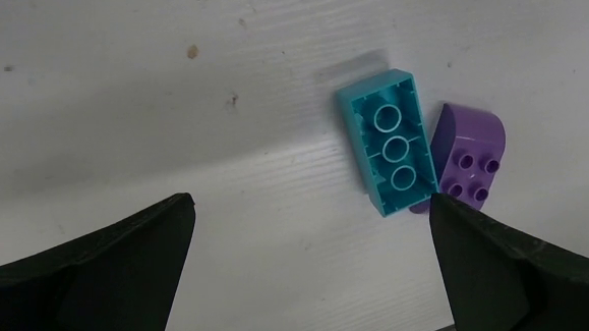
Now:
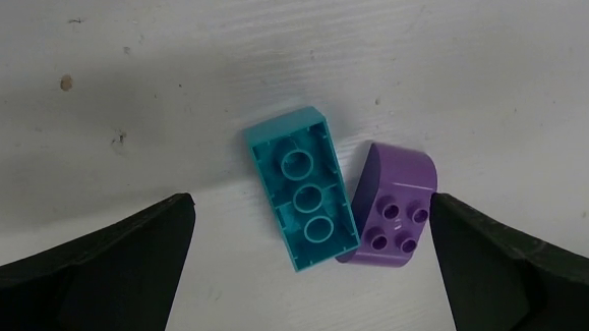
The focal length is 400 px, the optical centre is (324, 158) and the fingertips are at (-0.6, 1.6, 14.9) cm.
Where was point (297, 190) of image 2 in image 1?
[386, 142]
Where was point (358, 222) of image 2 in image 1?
[437, 171]
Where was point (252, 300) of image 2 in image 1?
[340, 248]
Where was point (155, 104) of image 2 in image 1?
[262, 69]
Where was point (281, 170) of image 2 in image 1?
[373, 123]
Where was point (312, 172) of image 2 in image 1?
[400, 125]
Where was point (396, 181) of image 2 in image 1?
[468, 137]
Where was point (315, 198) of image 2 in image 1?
[401, 149]
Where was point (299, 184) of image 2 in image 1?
[388, 136]
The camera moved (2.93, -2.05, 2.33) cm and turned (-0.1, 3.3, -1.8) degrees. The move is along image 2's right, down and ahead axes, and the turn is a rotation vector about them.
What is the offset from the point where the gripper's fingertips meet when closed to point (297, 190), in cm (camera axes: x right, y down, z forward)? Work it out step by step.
Same point in image 1: (386, 142)
Lens distortion: small
With the camera's turn undone = (386, 142) rotated by (0.1, -3.3, 1.8) degrees = (363, 143)
Disparity in x = 363 - 297 = 66 px
Pixels from centre = 363 - 324 = 39 px
Depth = (focal length × move right - pixels from centre × move ahead) / disparity = (400 × 2.93 - 39 × 2.33) / 66 = (1172 - 90.87) / 66 = 1081.13 / 66 = 16.4 cm
Right of the camera = (x - centre x) × depth / focal length = (297 - 324) × 16.4 / 400 = -1.1 cm
Down from the camera = (y - centre y) × depth / focal length = (190 - 158) × 16.4 / 400 = 1.3 cm
From the fingertips = (right, down, depth) - fingertips = (-1.1, 1.3, 16.4) - (-0.6, 1.6, 14.9) = (-0.5, -0.3, 1.5) cm
If I closed now, would that point be between the fingertips? maybe
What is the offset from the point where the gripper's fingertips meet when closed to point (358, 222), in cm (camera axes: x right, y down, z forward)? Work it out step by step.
Same point in image 1: (437, 171)
Lens distortion: small
With the camera's turn undone = (437, 171) rotated by (0.1, -3.3, 1.8) degrees = (412, 173)
Disparity in x = 412 - 358 = 54 px
Pixels from centre = 412 - 324 = 88 px
Depth = (focal length × move right - pixels from centre × move ahead) / disparity = (400 × 2.93 - 88 × 2.33) / 54 = (1172 - 205.04) / 54 = 966.96 / 54 = 17.9 cm
Right of the camera = (x - centre x) × depth / focal length = (358 - 324) × 17.9 / 400 = 1.5 cm
Down from the camera = (y - centre y) × depth / focal length = (222 - 158) × 17.9 / 400 = 2.9 cm
From the fingertips = (right, down, depth) - fingertips = (1.5, 2.9, 17.9) - (-0.6, 1.6, 14.9) = (2.1, 1.3, 3.0) cm
If I closed now, would that point be between the fingertips? no
